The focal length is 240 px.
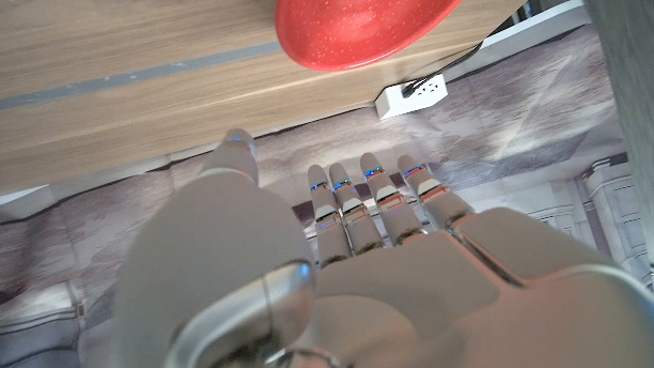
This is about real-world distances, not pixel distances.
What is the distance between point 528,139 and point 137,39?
697 millimetres

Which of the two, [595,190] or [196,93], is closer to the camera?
[196,93]

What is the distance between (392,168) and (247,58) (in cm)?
35.4

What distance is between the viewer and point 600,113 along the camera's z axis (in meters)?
0.499

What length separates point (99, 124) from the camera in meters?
0.337

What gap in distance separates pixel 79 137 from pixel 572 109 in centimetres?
90.9

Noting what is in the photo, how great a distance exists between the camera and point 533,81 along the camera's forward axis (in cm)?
52.8

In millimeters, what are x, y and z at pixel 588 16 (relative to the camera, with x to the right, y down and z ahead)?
(546, -320, 496)

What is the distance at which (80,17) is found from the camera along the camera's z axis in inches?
7.48

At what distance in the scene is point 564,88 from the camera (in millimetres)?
514

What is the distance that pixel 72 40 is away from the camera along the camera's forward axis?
0.676ft

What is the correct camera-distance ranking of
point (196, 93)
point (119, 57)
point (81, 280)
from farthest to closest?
1. point (81, 280)
2. point (196, 93)
3. point (119, 57)

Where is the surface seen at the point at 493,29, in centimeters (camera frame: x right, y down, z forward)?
(27.8, -23.6, 40.0)

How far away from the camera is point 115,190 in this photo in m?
0.491

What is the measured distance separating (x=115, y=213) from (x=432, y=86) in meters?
0.694

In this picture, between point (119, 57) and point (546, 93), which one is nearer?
point (119, 57)

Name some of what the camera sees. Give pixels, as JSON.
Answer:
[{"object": "bowl", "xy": [370, 21]}]

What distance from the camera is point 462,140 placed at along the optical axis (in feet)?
1.869
